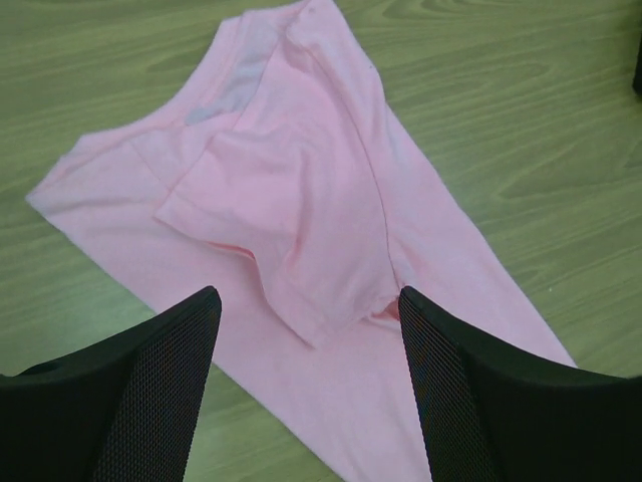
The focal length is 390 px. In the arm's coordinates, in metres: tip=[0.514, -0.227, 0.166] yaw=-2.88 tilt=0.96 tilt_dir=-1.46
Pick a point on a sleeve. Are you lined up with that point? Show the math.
Sleeve: at (262, 226)
Going straight down, the gripper lands at: (275, 284)
Error right in the picture ~ -0.009 m
Error up in the picture ~ 0.042 m
Picture right, in the arm's axes = (cos(yaw), sin(yaw)) = (cos(-2.88), sin(-2.88)) = (-0.966, -0.259)
Picture up, in the arm's axes = (-sin(yaw), cos(yaw)) = (0.259, -0.966)
Move = error right * picture right + error up * picture up = -0.009 * (-0.966, -0.259) + 0.042 * (0.259, -0.966) = (0.020, -0.038) m
Target = tip + move = (0.514, -0.227) + (0.020, -0.038) = (0.534, -0.265) m
Length of the move = sqrt(0.020**2 + (-0.038)**2) = 0.043 m
Lined up (within 0.02 m)? 0.043 >= 0.02, so no
